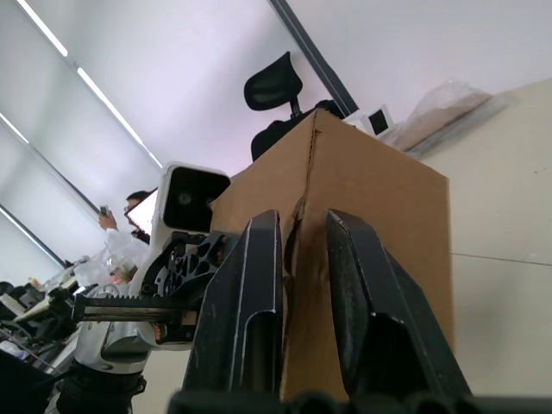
**Question:** depth from camera for the box at [379, 198]
Answer in a sentence.
**Answer:** The box at [379, 198] sits about 12.4cm away.

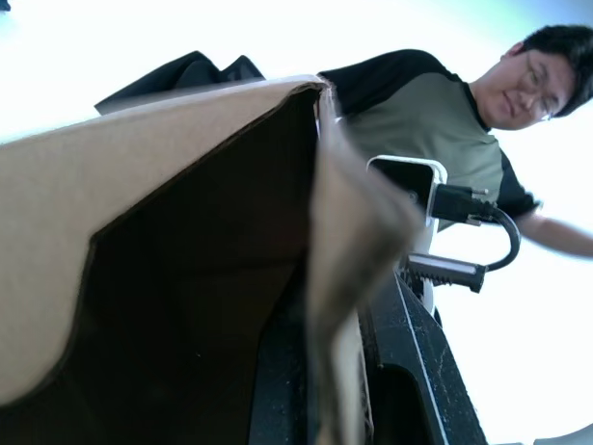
**Question:** depth from camera for the spot at pixel [481, 124]
Answer in a sentence.
**Answer:** The spot at pixel [481, 124] sits about 96.5cm away.

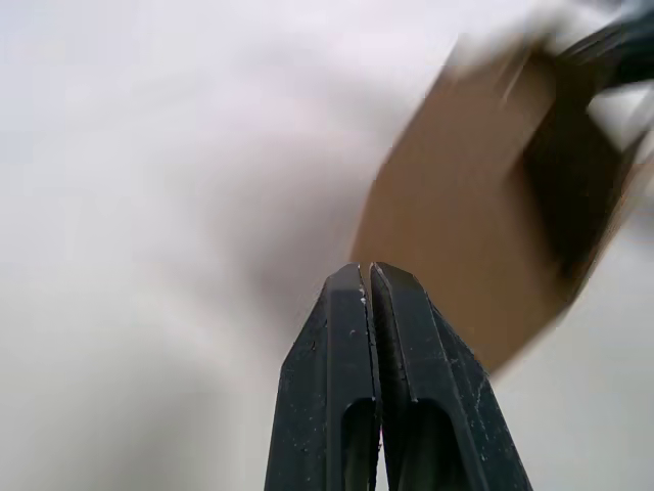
**Question:** depth from camera for the spot at pixel [246, 288]
Answer in a sentence.
**Answer:** The spot at pixel [246, 288] sits about 16.7cm away.

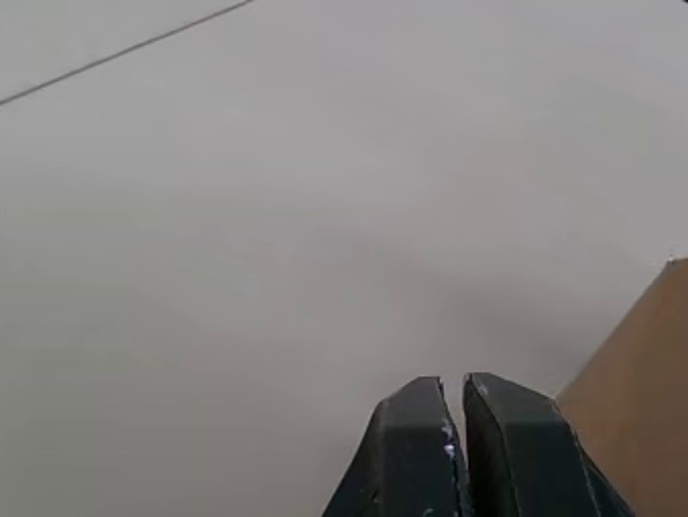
**Question:** depth from camera for the spot at pixel [243, 29]
Answer in a sentence.
**Answer:** The spot at pixel [243, 29] sits about 31.7cm away.

